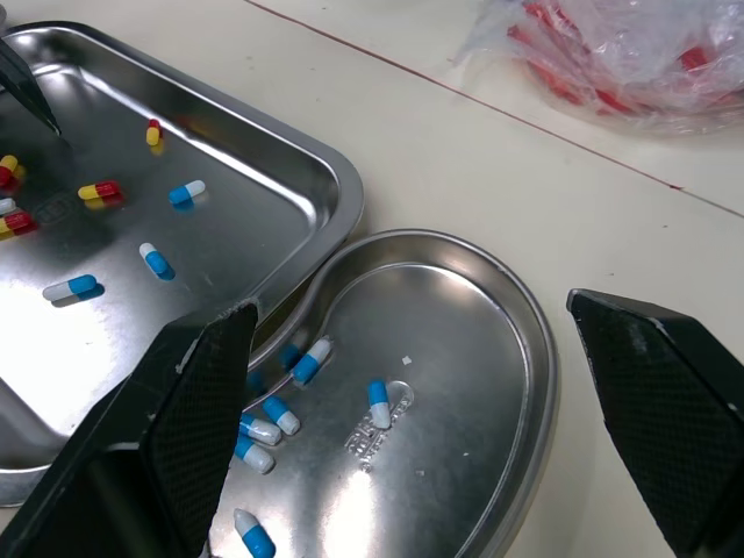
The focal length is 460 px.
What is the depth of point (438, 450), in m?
0.180
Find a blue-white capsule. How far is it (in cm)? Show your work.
Location: (376, 390)
Endpoints: (375, 380), (383, 428)
Size in pixels = √((383 - 375)² + (428 - 380)²) = 49 px
Actual size ≈ 2.0 cm
Depth = focal length · actual size / size in pixels = 460 · 2.0 / 49 = 18.8 cm
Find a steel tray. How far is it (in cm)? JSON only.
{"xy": [280, 204], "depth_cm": 25.7}
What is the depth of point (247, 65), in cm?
33.7
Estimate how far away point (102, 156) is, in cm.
27.9
